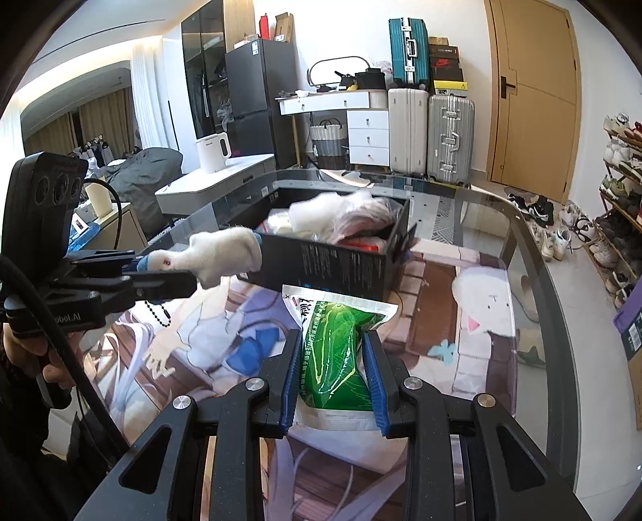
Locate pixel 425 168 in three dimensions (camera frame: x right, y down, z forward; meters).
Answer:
(0.716, -0.838, 1.672)

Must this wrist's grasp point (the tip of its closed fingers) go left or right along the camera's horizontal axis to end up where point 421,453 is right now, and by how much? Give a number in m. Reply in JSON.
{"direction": "right", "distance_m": 0.022}

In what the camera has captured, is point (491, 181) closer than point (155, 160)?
No

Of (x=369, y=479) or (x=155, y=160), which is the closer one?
(x=369, y=479)

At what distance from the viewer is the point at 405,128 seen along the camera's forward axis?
1511 mm

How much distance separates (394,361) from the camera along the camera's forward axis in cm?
9.5

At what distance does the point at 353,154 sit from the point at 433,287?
191.1cm

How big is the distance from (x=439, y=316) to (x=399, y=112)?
178.7 centimetres

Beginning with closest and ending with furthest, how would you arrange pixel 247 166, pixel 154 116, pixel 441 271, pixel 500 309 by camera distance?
pixel 500 309 → pixel 441 271 → pixel 247 166 → pixel 154 116

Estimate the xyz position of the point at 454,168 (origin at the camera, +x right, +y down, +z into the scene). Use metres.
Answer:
(0.885, -0.799, 1.520)

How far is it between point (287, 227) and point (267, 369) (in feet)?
0.604

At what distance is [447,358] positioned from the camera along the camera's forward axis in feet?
0.601

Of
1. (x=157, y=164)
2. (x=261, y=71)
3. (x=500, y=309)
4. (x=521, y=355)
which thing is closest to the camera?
(x=521, y=355)

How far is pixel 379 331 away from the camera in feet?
0.698

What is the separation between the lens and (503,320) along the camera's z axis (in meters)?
0.205

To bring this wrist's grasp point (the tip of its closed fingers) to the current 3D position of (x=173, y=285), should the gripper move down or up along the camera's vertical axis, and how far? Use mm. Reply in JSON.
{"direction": "up", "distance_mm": 31}

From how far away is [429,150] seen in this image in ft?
5.089

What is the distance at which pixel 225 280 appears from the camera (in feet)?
0.931

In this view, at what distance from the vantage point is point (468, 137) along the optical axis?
132.7 centimetres

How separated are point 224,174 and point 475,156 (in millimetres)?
2030

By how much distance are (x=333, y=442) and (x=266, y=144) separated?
2.443 m

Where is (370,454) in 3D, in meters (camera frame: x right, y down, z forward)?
(0.025, 0.117, 0.132)

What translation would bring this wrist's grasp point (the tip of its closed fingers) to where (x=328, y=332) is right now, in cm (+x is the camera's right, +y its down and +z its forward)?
(-0.3, -1.0, -1.3)

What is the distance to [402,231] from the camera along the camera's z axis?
0.760 feet

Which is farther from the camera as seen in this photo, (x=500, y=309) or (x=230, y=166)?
(x=230, y=166)

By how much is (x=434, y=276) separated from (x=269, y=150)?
90.54 inches

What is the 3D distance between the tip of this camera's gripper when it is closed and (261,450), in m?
0.098
